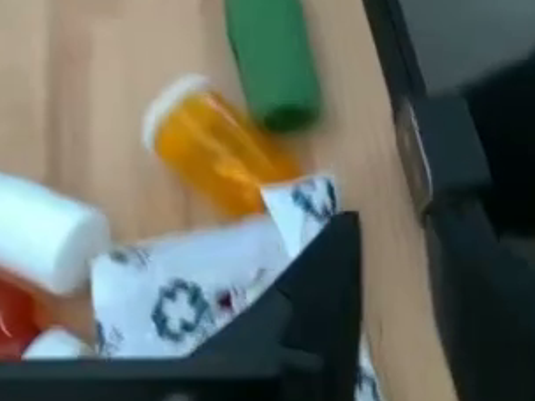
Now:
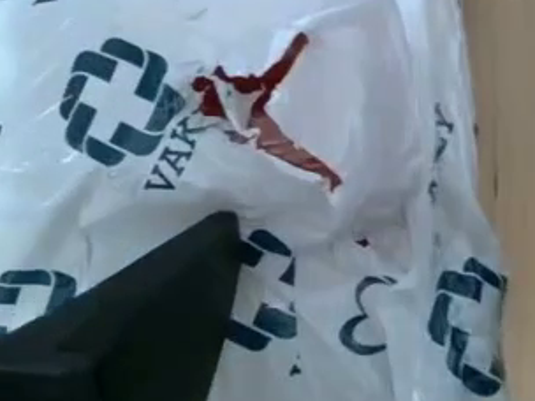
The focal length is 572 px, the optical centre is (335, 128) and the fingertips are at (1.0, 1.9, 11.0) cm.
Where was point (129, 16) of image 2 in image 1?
[178, 263]
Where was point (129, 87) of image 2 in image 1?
[184, 301]
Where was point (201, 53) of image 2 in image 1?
[217, 280]
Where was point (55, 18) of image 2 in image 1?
[145, 271]
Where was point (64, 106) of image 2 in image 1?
[153, 315]
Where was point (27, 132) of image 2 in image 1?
[137, 331]
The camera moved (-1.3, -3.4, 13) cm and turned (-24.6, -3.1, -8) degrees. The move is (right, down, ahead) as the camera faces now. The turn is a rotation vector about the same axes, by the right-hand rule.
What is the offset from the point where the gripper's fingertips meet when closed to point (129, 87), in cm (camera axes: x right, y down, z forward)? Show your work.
Same point in image 1: (184, 301)
Lens distortion: small
With the camera's turn undone = (184, 301) rotated by (24.6, 3.1, 8) degrees = (216, 30)
Disparity in x = 216 - 129 = 87 px
Pixels from centre = 216 - 335 = -119 px
Depth = (focal length · move right - pixels from centre · move ahead) / disparity = (572 · (-1.3) - (-119) · 13) / 87 = (-743.6 - (-1547)) / 87 = 803.4 / 87 = 9.2 cm
Right of the camera = (x - centre x) · depth / focal length = (129 - 335) · 9.2 / 572 = -3.3 cm
Down from the camera = (y - centre y) · depth / focal length = (87 - 128) · 9.2 / 572 = -0.7 cm
Offset = (right, down, depth) - fingertips = (-3.3, -0.7, 9.2) - (1.0, 1.9, 11.0) = (-4.3, -2.6, -1.8) cm
Would the fingertips close on that exact spot? no
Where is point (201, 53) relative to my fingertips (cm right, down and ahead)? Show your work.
Same point in image 1: (217, 280)
Lens distortion: small
With the camera's turn undone = (217, 280) rotated by (24.6, 3.1, 8) degrees = (248, 15)
Disparity in x = 248 - 201 = 47 px
Pixels from centre = 248 - 335 = -87 px
Depth = (focal length · move right - pixels from centre · move ahead) / disparity = (572 · (-1.3) - (-87) · 13) / 47 = (-743.6 - (-1131)) / 47 = 387.4 / 47 = 8.2 cm
Right of the camera = (x - centre x) · depth / focal length = (201 - 335) · 8.2 / 572 = -1.9 cm
Down from the camera = (y - centre y) · depth / focal length = (53 - 128) · 8.2 / 572 = -1.1 cm
Offset = (right, down, depth) - fingertips = (-1.9, -1.1, 8.2) - (1.0, 1.9, 11.0) = (-2.9, -3.0, -2.8) cm
Would the fingertips close on that exact spot? no
